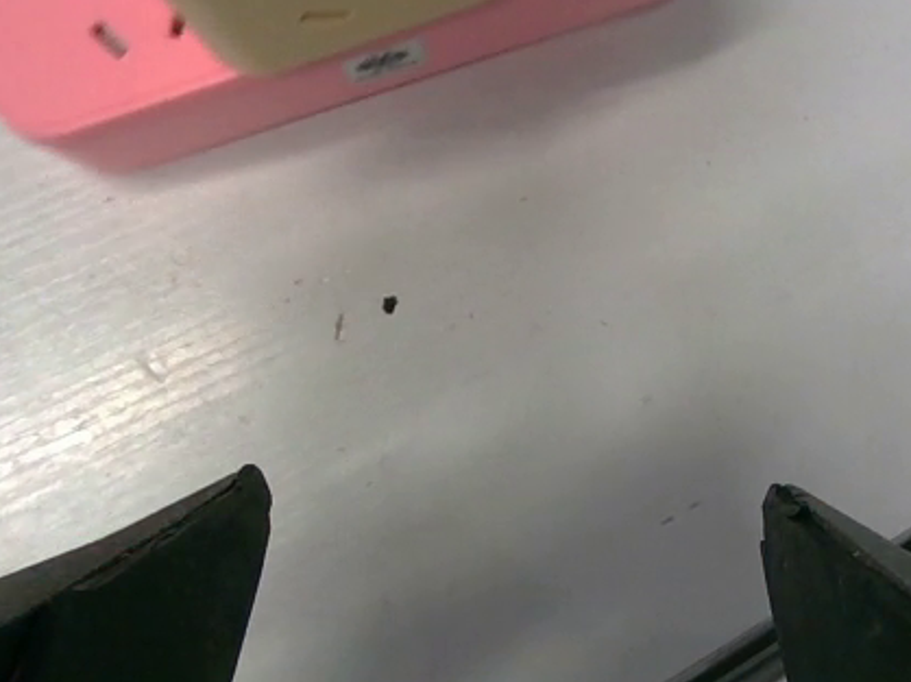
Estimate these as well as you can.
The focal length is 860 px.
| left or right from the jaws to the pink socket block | Left. |
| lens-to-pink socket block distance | 156 millimeters. |
